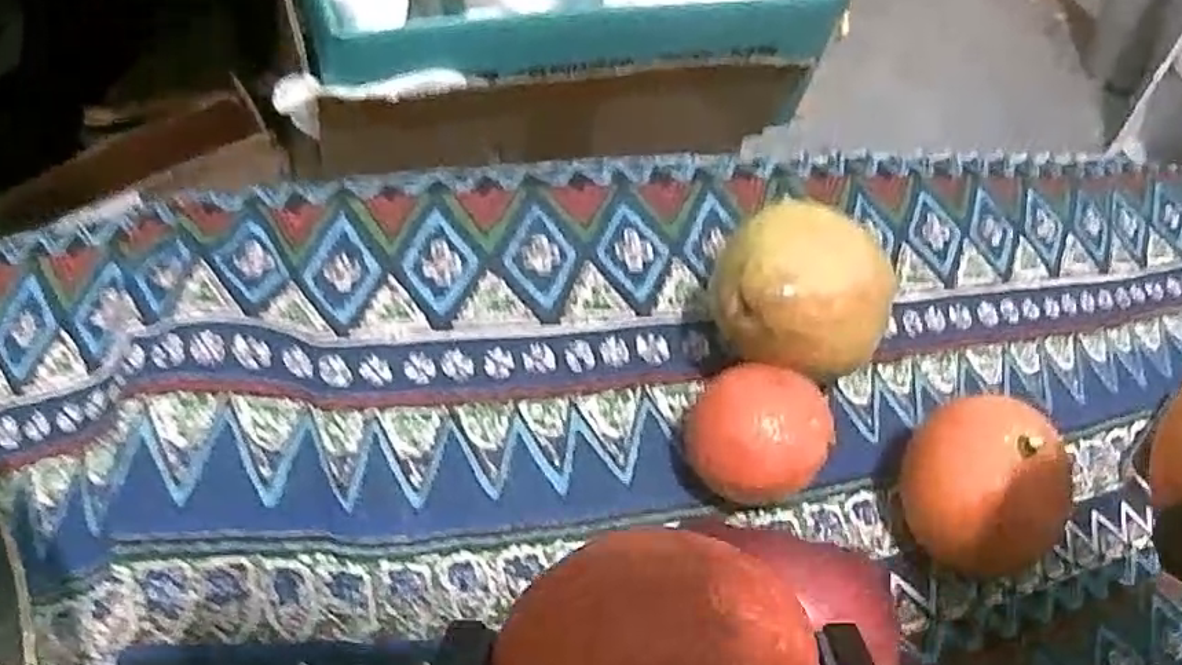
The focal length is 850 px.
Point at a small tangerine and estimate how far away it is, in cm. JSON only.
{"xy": [757, 434], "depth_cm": 25.9}
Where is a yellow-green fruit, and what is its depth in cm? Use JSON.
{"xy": [800, 288], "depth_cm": 26.1}
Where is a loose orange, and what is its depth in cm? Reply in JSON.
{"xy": [987, 482], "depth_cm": 26.0}
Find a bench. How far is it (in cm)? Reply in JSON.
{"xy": [322, 488], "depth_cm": 24.1}
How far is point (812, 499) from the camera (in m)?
0.296
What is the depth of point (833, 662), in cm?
10.7
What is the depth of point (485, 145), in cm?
50.7
